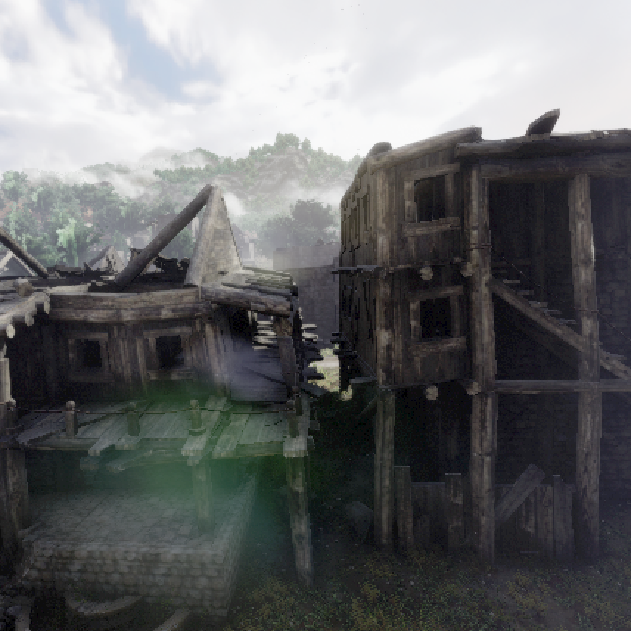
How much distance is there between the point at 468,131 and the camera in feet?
37.1

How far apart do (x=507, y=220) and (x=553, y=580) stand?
8812mm

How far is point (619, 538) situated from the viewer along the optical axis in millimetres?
12802

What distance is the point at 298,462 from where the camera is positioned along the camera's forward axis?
10.6 metres

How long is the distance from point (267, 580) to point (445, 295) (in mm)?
7805

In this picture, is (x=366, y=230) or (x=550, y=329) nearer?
(x=550, y=329)

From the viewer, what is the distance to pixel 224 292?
12486 millimetres

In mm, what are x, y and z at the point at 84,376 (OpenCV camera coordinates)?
(-6543, 1729, 12618)

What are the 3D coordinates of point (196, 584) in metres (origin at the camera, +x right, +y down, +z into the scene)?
(-2.58, 5.74, 9.90)

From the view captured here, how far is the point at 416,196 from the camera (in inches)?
650

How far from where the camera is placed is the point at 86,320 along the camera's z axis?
1244 centimetres

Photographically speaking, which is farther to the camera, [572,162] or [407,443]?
[407,443]

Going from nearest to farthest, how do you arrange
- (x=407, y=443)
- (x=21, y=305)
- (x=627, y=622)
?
(x=627, y=622) → (x=21, y=305) → (x=407, y=443)

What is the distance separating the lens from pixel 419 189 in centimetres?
1574

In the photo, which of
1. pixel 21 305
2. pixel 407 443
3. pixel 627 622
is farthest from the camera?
pixel 407 443

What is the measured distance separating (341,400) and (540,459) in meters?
7.73

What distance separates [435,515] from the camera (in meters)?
12.1

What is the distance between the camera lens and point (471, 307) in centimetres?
1159

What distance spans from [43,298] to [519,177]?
490 inches

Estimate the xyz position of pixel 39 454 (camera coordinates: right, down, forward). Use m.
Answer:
(-8.02, 4.04, 12.79)

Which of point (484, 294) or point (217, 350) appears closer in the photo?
point (484, 294)

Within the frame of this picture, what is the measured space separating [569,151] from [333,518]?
10.6 metres

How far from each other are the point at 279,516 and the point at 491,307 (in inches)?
303
